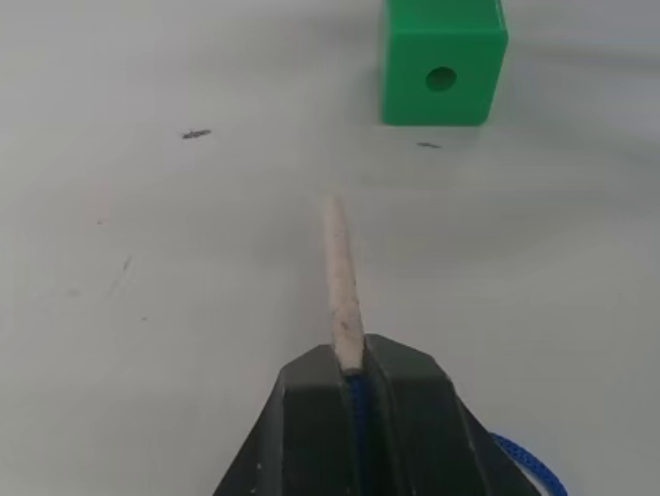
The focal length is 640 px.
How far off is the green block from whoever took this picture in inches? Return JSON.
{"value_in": 6.4}
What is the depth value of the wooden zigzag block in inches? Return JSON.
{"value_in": null}
